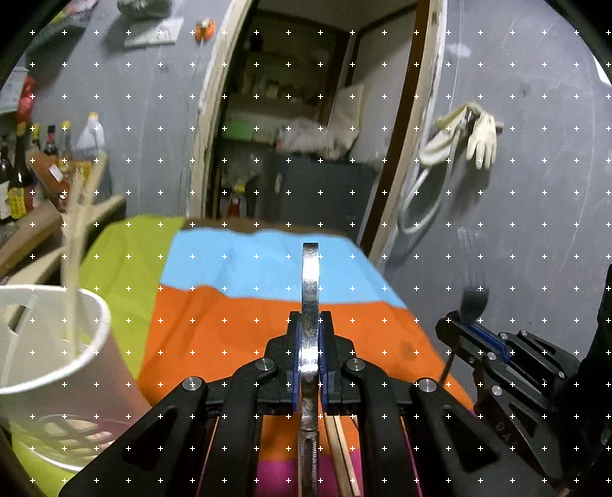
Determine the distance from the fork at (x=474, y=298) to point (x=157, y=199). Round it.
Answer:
0.74 m
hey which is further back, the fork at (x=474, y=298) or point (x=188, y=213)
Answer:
point (x=188, y=213)
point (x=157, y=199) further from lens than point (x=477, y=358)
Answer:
yes
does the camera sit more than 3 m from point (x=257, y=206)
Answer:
no
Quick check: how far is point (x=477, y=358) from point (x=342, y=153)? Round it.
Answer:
1.22 m
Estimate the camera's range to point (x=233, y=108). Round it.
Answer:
1.51 m
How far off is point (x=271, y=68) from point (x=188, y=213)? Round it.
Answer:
1.60 m
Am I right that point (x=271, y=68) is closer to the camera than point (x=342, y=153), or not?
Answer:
no
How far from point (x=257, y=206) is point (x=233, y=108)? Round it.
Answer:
0.88 m
